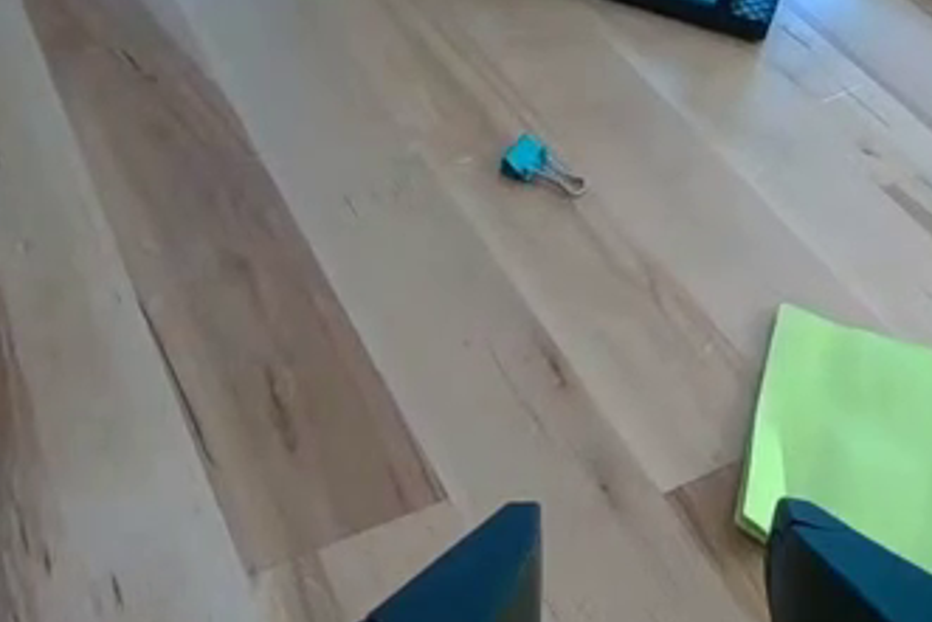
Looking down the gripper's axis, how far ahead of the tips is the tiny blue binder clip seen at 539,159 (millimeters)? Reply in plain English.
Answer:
The approach-axis offset between the TCP and the tiny blue binder clip seen at 539,159 is 184 mm.
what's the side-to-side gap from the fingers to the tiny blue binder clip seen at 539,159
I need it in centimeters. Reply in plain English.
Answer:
I need to move sideways to line up with the tiny blue binder clip seen at 539,159, and the move is 2.4 cm to the left.
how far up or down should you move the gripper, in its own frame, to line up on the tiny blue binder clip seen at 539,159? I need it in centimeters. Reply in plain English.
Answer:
In the gripper's own frame, the vertical correction needed to align with the tiny blue binder clip seen at 539,159 is 2.2 cm up.
